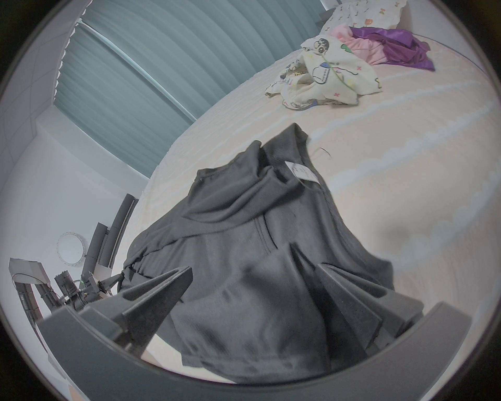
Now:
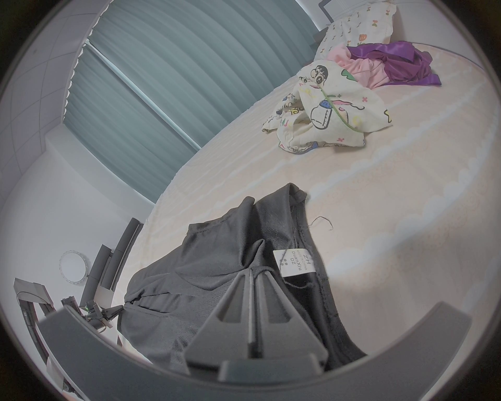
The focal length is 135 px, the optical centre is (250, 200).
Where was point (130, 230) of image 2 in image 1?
[125, 206]
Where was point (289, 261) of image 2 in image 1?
[299, 169]
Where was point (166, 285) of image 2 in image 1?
[172, 233]
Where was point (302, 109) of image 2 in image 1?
[305, 71]
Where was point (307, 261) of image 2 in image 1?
[312, 174]
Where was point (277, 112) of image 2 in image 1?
[281, 76]
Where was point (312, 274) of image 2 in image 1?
[317, 184]
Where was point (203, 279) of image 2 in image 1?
[213, 210]
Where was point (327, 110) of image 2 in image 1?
[326, 69]
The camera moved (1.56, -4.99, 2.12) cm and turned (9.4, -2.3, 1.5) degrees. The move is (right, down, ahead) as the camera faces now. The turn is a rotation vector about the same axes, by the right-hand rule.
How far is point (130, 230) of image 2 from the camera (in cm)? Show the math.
Same point in image 1: (125, 206)
Lens distortion: too large to triangulate
Estimated depth ≈ 167.2 cm
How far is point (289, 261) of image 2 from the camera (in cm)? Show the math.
Same point in image 1: (299, 169)
Lens distortion: small
Corrected for the turn = (299, 169) rotated by (-9.4, 2.3, -1.5) degrees = (303, 190)
Disparity in y = 190 - 261 = -71 px
Pixels from centre = 190 - 200 = -10 px
Depth = (focal length * move down - pixels from centre * move ahead) / disparity = (135 * (-4.99) - (-10) * 2.12) / (-71) = (-673.65 - (-21.2)) / (-71) = -652.45 / (-71) = 9.2 cm
